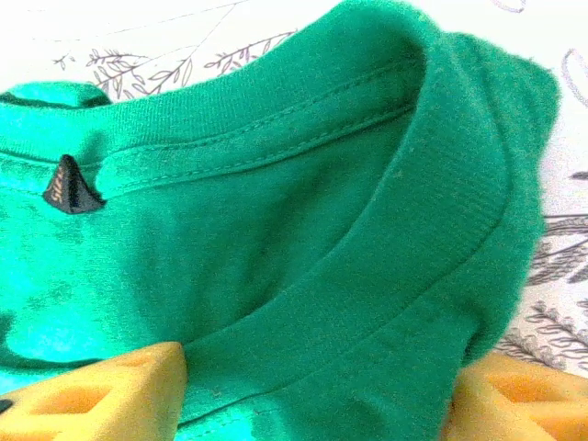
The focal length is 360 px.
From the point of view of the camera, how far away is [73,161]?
0.334ft

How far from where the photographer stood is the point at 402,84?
0.276ft

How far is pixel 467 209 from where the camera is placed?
0.239ft

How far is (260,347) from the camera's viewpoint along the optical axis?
0.289 ft

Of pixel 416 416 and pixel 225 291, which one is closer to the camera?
pixel 416 416

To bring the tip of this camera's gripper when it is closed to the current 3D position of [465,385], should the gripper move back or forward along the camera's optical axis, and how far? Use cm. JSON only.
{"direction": "back", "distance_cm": 2.4}

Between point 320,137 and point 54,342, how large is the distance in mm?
103

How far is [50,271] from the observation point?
0.362ft

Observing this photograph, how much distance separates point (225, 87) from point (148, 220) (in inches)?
1.64

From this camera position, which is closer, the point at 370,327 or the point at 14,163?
the point at 370,327

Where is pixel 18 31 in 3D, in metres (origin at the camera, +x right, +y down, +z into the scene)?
(-0.104, -0.071, 0.133)

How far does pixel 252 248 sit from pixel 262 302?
15 mm

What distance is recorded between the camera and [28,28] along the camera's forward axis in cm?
13.1

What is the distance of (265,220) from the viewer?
95mm

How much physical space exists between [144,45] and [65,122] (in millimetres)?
35

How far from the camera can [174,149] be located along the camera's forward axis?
0.317 ft

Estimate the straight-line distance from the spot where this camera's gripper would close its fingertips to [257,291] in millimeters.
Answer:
20

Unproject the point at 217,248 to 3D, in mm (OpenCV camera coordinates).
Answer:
(-22, 8, 98)

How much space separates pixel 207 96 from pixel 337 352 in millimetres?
73

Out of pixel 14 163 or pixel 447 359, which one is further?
pixel 14 163

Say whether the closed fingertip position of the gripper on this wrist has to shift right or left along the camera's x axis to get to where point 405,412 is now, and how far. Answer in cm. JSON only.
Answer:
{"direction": "right", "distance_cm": 2.3}

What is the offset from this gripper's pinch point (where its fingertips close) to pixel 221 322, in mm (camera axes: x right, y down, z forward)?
(-22, -8, 4)

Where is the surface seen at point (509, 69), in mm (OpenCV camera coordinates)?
(45, -32, 76)

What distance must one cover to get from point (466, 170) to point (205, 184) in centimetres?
6.3

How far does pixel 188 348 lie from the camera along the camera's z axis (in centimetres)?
9.6
